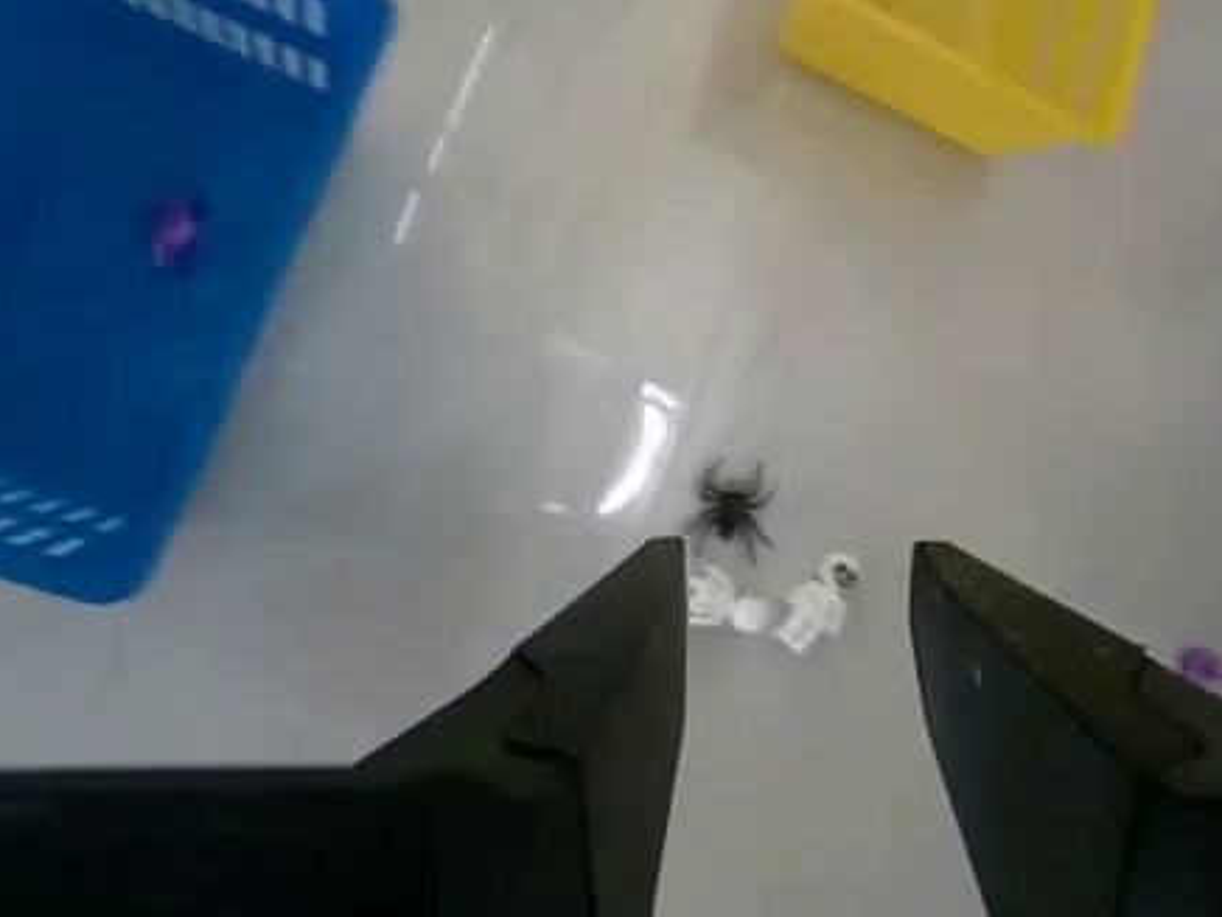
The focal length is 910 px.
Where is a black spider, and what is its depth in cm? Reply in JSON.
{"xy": [732, 497], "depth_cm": 29.0}
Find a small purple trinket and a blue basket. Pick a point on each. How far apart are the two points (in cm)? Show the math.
Small purple trinket: pixel (180, 217), depth ≈ 24.5 cm
Blue basket: pixel (91, 63), depth ≈ 24.0 cm
Difference across the image ≈ 4.6 cm
Depth difference = 24.5 − 24.0 = 0.5 cm
Distance = √(difference across the image² + depth difference²) = √(4.6² + 0.5²) = 4.6 cm
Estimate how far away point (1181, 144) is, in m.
0.361
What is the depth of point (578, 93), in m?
0.286
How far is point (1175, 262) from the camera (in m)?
0.356
